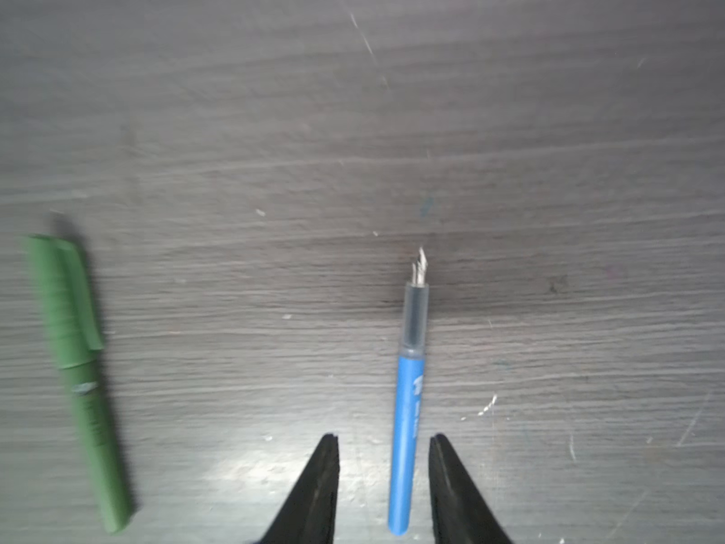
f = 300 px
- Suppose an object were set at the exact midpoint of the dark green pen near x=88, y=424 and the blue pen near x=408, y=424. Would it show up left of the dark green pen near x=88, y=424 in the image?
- No.
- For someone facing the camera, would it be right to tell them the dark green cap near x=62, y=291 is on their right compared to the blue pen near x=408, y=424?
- Yes.
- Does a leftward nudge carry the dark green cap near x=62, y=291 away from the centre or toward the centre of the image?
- Away from the centre.
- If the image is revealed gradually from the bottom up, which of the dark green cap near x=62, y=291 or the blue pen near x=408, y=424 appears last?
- The dark green cap.
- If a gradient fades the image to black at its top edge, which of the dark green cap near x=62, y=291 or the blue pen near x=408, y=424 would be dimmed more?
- The dark green cap.
